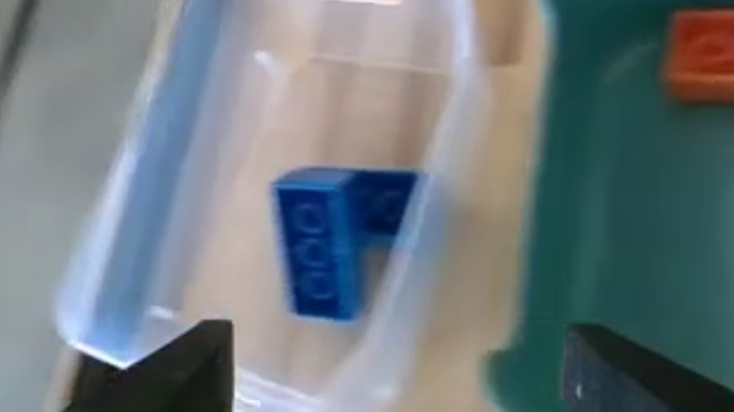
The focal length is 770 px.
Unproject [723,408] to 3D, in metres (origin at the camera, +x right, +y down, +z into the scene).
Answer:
(0.037, 0.021, 0.079)

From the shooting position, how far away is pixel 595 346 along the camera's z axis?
0.097m

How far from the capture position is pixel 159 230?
36.9 cm

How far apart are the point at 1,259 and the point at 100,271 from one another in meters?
1.502

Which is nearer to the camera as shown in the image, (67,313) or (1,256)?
(67,313)

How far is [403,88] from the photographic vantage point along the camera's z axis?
0.388 meters

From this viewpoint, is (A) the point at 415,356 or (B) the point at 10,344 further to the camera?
(B) the point at 10,344

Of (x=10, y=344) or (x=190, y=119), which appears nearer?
(x=190, y=119)

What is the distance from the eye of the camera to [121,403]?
76mm

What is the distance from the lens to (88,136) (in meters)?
1.680

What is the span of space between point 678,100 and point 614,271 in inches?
3.04

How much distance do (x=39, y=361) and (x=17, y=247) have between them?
0.909 ft

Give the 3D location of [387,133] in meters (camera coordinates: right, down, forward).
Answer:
(0.010, -0.036, 0.382)

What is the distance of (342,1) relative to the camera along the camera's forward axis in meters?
0.367

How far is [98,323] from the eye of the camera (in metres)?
0.318

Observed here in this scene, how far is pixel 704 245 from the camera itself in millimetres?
305

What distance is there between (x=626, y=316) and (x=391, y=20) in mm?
175

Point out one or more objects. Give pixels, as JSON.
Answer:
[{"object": "clear bin", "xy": [171, 200]}]
